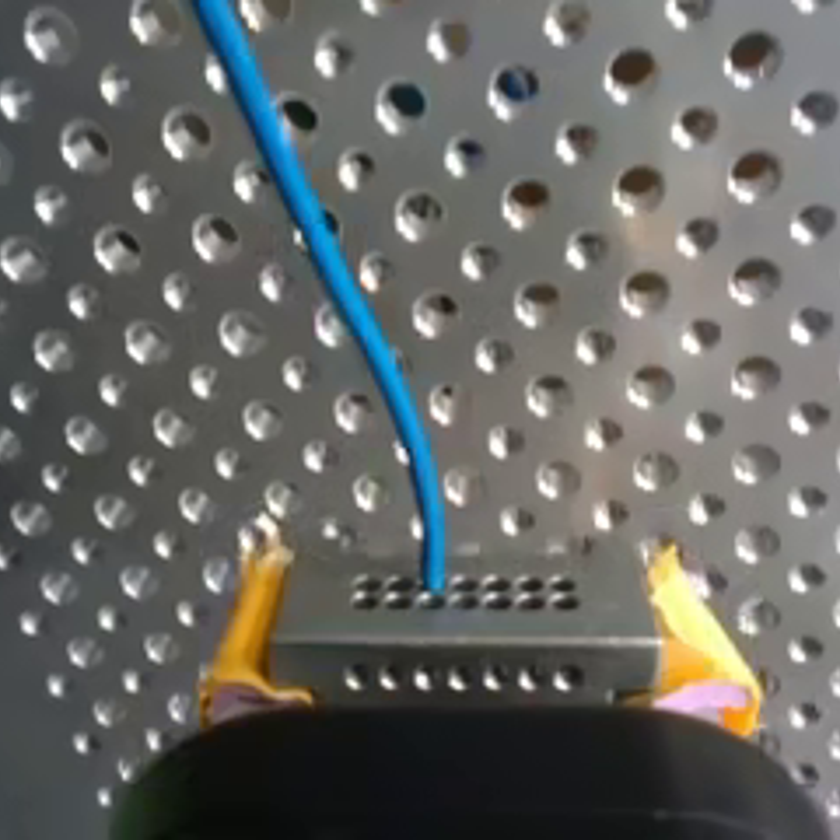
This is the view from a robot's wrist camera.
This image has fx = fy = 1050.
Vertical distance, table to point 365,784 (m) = 0.14
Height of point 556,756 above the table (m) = 0.13
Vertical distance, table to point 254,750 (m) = 0.13
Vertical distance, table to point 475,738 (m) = 0.13
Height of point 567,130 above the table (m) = 0.00
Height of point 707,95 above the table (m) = 0.00
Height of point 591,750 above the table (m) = 0.13
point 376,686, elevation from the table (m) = 0.11
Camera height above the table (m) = 0.19
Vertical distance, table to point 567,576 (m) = 0.09
